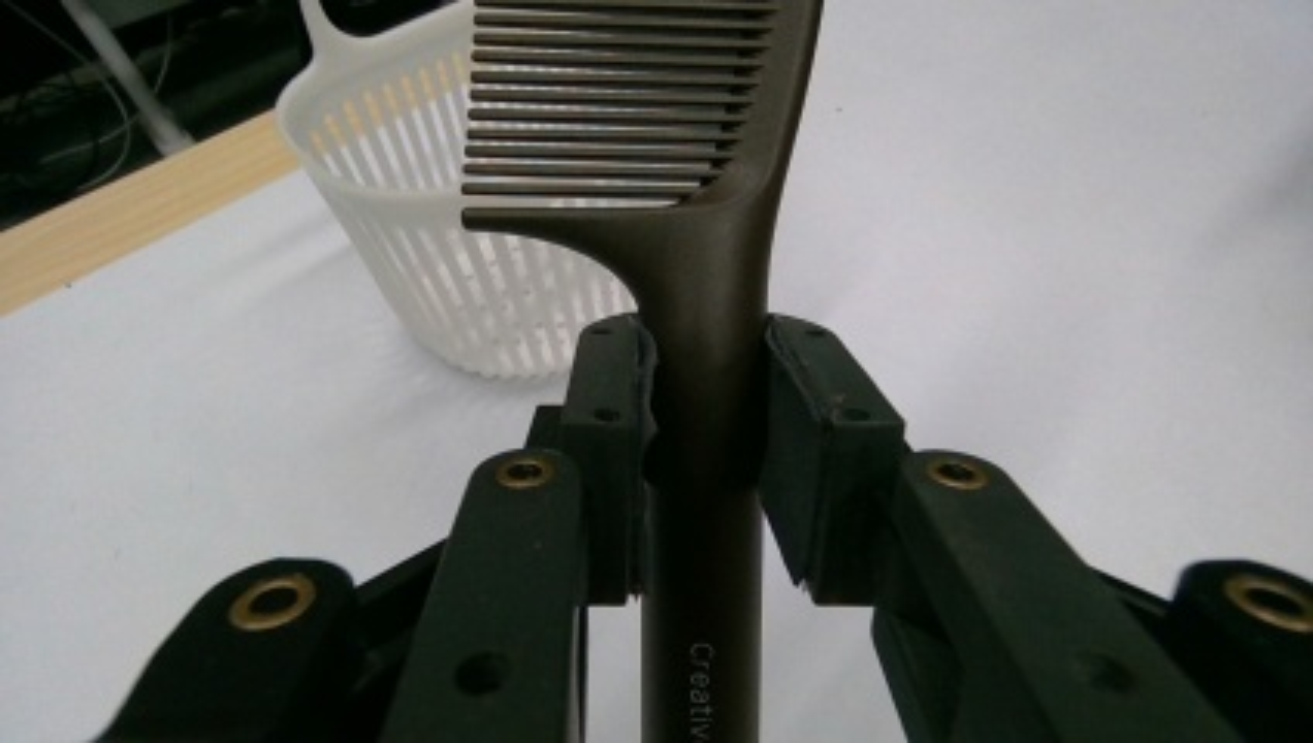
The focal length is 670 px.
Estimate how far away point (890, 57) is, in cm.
36.7
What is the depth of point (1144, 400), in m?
0.23
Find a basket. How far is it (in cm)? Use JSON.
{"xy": [493, 295], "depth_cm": 20.1}
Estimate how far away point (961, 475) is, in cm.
7.2
